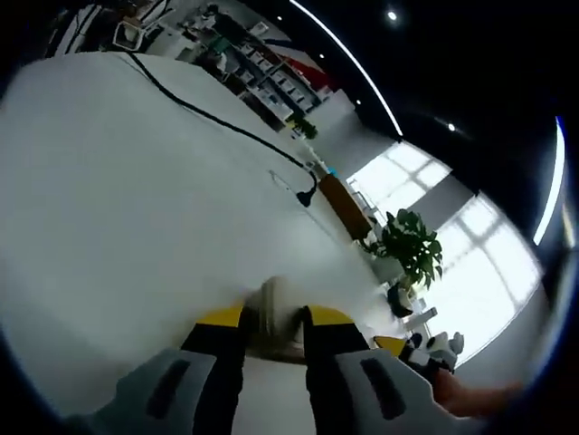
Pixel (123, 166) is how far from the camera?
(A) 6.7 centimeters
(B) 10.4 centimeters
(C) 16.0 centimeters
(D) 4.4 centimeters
(B)
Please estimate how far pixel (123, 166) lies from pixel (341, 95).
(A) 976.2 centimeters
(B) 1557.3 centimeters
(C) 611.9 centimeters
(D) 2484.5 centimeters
(C)
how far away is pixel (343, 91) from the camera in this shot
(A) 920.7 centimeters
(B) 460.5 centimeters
(B)
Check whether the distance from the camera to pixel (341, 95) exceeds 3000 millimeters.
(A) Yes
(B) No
(A)
